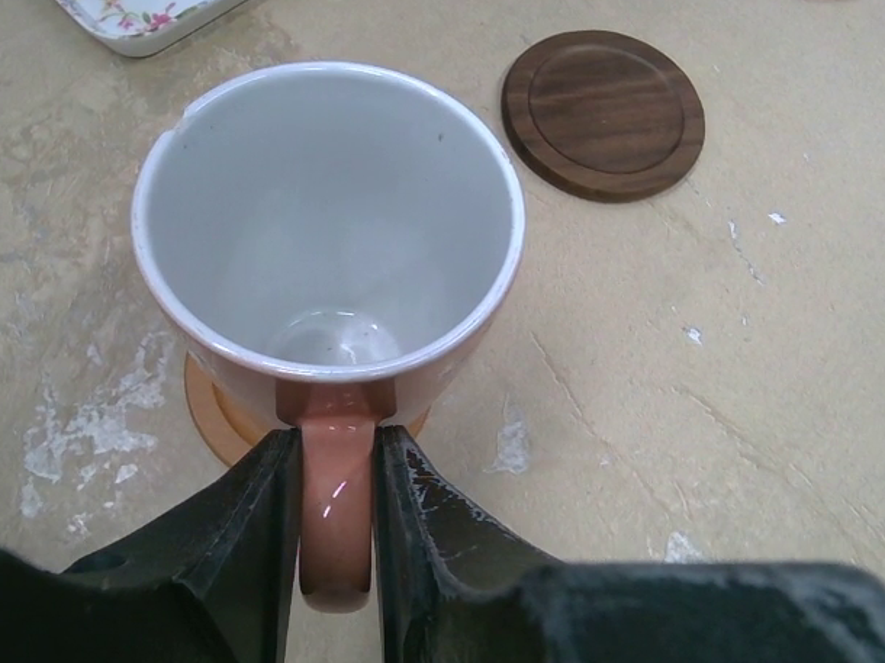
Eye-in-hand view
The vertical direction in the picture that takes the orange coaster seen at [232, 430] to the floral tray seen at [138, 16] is up.
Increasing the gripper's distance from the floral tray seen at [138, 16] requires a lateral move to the right.
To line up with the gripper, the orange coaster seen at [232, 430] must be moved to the right in this image.
